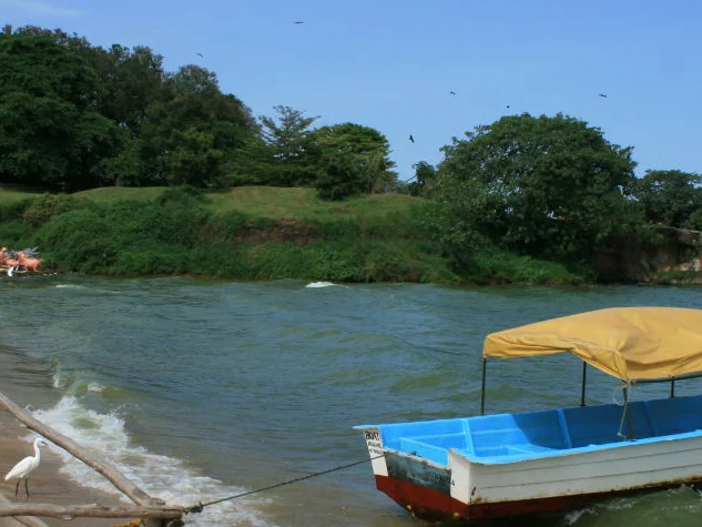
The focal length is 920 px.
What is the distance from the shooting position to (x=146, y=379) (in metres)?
16.2

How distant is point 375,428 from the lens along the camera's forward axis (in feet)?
30.6

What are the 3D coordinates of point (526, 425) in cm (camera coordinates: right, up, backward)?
(197, -184, -1078)

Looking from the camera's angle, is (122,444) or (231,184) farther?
(231,184)

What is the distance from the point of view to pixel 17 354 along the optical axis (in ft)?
58.8

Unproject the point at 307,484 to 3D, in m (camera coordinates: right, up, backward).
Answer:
(-0.48, -2.46, -10.26)

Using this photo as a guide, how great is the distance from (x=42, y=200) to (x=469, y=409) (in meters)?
37.3

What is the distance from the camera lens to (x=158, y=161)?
56154 mm

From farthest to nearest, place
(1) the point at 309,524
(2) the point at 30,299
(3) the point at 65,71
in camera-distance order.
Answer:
(3) the point at 65,71 > (2) the point at 30,299 > (1) the point at 309,524

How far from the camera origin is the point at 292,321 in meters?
26.3

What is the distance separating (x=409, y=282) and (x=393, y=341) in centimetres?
2328

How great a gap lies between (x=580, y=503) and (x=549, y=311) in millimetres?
22048

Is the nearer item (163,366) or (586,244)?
(163,366)

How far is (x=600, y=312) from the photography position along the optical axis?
35.1ft

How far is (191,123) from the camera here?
58870 millimetres

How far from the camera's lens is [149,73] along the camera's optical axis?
70675 millimetres

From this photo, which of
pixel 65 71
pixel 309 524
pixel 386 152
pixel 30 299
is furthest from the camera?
pixel 386 152

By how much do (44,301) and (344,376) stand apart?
15657 millimetres

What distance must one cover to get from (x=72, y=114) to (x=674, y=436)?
49.7 meters

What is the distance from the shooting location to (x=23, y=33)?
61.2m

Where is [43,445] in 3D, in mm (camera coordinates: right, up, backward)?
(-3373, -2008, -9812)

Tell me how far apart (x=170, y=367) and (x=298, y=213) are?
105 ft

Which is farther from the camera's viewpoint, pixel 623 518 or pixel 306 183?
pixel 306 183
